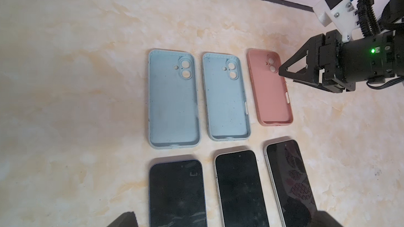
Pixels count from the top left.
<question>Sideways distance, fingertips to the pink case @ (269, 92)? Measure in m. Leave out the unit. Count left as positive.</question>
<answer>-0.095</answer>
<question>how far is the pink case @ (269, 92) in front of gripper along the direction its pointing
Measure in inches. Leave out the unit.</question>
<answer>11.2</answer>
